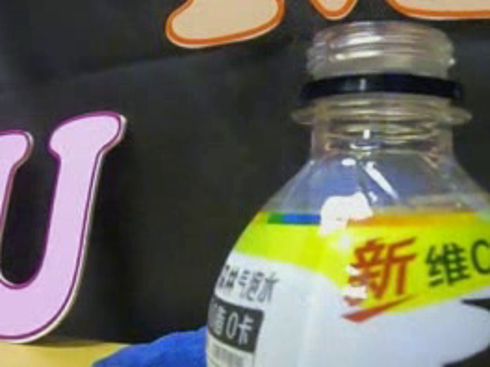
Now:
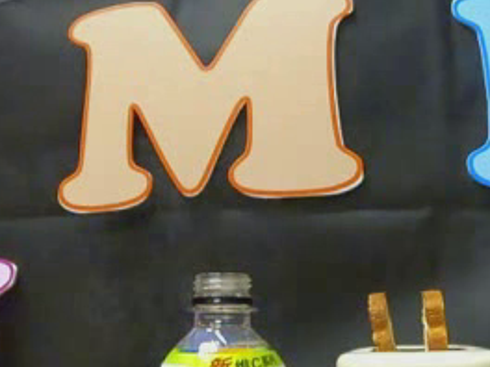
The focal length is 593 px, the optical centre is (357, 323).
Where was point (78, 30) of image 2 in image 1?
out of view
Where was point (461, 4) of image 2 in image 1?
out of view
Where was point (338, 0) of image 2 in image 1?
out of view
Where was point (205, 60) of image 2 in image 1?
out of view
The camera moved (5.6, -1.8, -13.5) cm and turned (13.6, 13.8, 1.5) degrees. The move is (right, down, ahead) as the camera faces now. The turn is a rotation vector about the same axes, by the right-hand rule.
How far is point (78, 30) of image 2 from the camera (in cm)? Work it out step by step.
Match in image 1: out of view, so can't triangulate
Depth by eye ≈ 63.4 cm
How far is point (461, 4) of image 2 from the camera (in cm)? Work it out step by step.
Match in image 1: out of view, so can't triangulate
Depth by eye ≈ 62.0 cm
